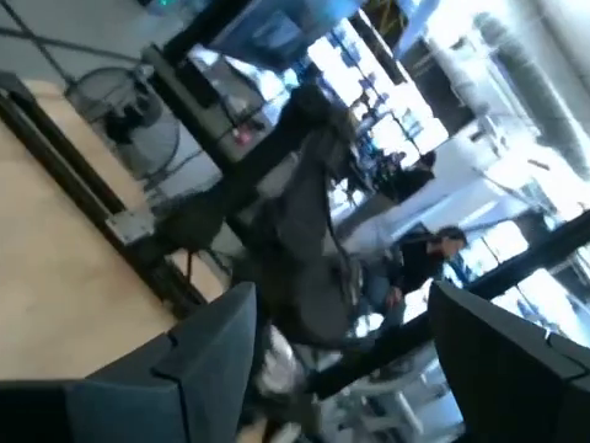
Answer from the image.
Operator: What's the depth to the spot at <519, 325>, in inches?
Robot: About 3.0 inches.
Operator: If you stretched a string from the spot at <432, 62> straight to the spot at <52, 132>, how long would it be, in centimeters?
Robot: It's about 459.8 centimeters.
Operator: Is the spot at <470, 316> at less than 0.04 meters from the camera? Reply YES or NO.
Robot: NO
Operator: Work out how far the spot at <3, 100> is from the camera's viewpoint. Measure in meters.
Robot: Close to 0.641 meters.
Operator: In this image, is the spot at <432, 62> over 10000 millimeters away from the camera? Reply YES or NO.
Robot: NO
